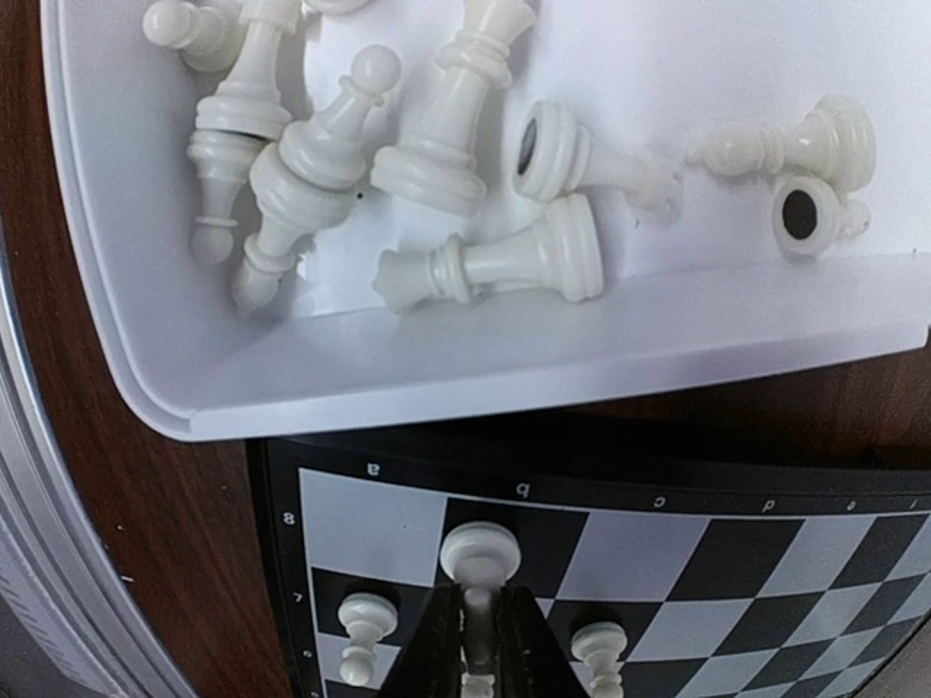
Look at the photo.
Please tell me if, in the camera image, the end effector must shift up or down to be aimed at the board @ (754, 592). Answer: down
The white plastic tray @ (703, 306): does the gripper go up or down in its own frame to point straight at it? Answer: up
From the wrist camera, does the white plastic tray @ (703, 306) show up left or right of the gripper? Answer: right
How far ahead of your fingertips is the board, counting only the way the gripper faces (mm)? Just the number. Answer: 15
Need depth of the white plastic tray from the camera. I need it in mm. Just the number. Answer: 75
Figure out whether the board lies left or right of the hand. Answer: right
